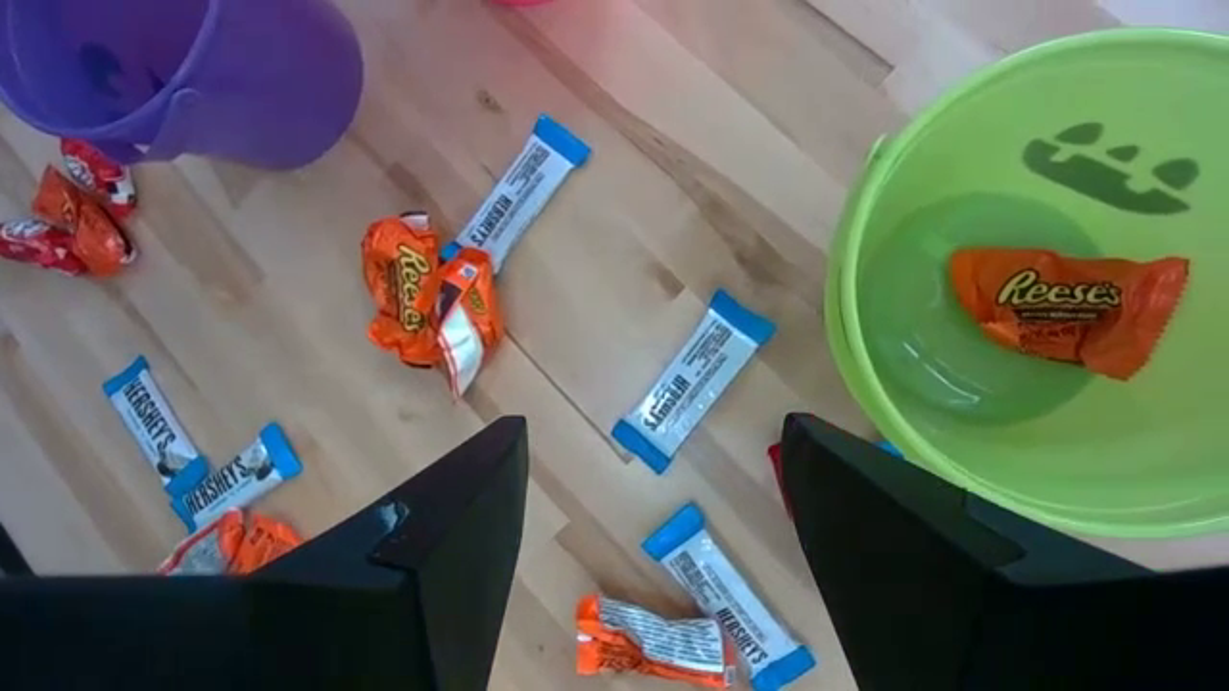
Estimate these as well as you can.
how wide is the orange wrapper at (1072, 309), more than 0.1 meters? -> no
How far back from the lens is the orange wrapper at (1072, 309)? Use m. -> 0.257 meters
